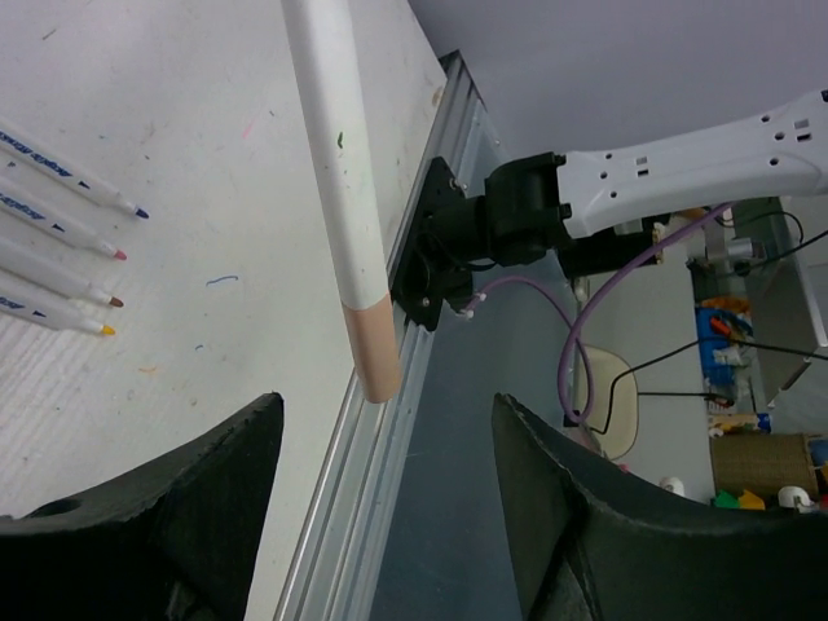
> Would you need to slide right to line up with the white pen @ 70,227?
No
